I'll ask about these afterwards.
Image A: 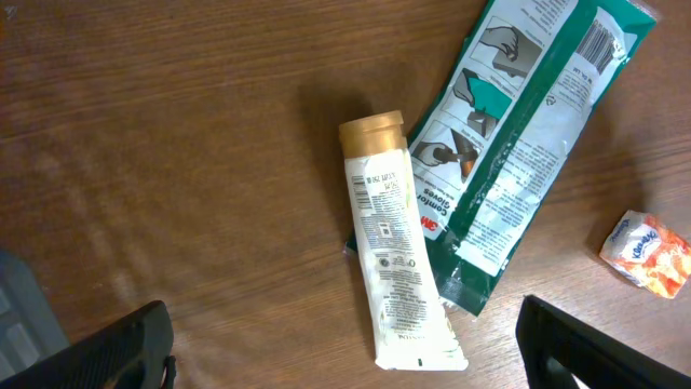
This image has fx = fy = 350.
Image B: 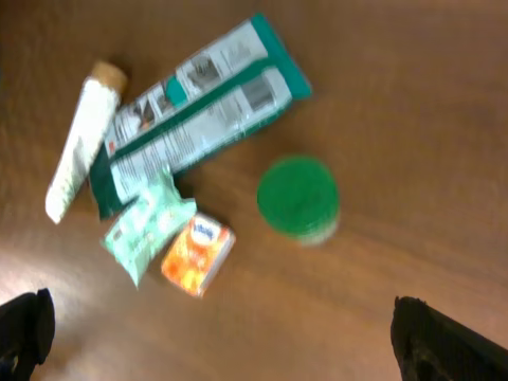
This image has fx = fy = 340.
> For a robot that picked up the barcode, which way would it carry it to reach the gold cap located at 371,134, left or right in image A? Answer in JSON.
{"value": "left"}
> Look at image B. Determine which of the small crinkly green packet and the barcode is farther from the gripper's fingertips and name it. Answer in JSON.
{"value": "barcode"}
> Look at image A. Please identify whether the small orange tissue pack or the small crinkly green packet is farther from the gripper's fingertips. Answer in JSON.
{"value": "small orange tissue pack"}
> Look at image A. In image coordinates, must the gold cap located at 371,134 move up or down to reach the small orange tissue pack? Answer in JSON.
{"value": "down"}
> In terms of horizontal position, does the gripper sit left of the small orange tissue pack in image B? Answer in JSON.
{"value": false}
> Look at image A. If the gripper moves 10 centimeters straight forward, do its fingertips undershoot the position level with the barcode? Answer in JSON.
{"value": true}
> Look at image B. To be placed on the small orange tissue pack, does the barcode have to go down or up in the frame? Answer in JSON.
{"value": "down"}
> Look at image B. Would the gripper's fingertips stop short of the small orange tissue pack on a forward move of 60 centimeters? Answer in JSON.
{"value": false}
